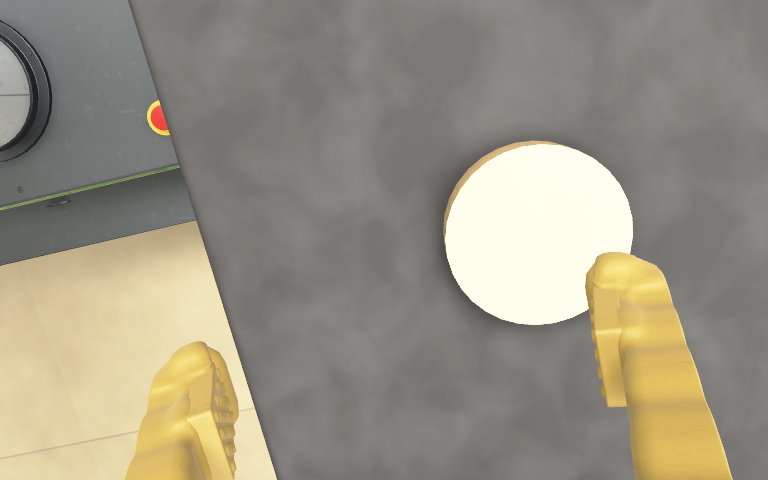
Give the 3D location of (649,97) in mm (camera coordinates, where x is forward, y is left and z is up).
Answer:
(340, -144, 77)

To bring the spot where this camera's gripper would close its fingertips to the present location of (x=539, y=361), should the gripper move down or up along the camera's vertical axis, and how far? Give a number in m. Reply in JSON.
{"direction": "down", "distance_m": 0.046}

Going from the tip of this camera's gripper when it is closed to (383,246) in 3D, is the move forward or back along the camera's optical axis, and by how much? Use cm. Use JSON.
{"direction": "forward", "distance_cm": 19.4}

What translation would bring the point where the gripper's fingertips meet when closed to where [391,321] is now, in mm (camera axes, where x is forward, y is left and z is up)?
(205, 2, -22)

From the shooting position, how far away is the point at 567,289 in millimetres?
345

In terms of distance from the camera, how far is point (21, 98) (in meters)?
0.814

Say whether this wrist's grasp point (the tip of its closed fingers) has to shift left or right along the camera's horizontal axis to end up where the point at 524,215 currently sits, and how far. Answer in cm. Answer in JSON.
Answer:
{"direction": "right", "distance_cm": 6.9}

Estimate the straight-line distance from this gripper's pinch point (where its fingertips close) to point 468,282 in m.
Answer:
0.179

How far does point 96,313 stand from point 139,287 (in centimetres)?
10.2

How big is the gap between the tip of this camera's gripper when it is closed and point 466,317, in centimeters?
20.8

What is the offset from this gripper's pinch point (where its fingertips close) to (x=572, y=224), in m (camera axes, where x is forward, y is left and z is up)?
(0.165, -0.095, 0.035)

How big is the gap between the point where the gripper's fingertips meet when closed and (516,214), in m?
0.182

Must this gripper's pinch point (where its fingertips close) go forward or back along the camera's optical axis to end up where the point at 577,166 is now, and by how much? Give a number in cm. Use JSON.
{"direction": "forward", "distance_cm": 15.7}

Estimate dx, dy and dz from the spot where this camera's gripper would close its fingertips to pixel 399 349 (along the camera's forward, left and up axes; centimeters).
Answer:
(21.0, -0.3, -3.9)

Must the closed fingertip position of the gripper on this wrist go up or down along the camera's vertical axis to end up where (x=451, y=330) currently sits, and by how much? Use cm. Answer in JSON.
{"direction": "down", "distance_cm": 2.7}

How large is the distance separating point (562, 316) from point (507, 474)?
119 mm

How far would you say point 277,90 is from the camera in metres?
0.347

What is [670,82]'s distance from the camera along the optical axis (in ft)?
1.109

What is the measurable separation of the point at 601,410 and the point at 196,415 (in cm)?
31.2

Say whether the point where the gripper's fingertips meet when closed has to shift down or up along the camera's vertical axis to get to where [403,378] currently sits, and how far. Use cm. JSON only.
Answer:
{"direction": "down", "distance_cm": 5.8}
